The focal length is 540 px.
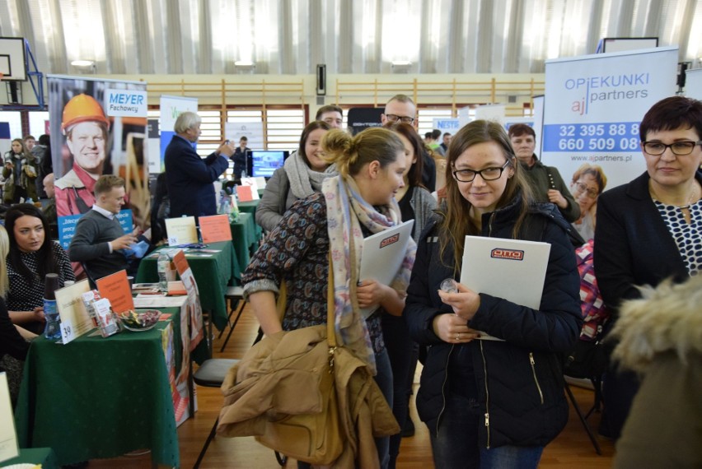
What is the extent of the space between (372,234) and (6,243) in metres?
1.97

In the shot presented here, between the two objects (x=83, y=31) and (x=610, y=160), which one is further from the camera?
(x=83, y=31)

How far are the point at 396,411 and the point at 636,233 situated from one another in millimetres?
1095

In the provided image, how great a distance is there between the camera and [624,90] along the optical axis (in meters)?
3.57

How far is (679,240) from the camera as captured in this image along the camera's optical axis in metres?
1.63

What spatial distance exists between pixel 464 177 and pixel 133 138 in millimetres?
4367

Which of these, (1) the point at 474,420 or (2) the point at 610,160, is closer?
(1) the point at 474,420

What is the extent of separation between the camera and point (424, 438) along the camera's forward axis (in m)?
2.93

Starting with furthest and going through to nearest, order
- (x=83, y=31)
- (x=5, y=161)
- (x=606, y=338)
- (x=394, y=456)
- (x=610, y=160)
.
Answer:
1. (x=83, y=31)
2. (x=5, y=161)
3. (x=610, y=160)
4. (x=394, y=456)
5. (x=606, y=338)

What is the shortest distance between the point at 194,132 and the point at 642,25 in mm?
12655

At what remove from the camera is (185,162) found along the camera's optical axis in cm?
458

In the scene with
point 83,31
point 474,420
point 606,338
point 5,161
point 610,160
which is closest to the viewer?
point 606,338

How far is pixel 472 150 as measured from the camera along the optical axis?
53.6 inches

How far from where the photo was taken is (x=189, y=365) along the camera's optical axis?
2930 mm

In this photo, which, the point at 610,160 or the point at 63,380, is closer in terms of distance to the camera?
the point at 63,380

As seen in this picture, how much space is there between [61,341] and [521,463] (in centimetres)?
178

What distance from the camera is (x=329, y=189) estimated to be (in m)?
1.61

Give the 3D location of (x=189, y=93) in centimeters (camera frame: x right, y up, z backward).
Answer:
(-404, 354, -1359)

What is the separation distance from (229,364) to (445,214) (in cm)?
156

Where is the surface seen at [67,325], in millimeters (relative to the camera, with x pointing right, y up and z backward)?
(-1118, -359, -2139)

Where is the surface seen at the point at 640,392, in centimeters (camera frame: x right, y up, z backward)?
(34, -18, -63)

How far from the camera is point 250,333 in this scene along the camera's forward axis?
470cm

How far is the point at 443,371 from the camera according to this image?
1376mm
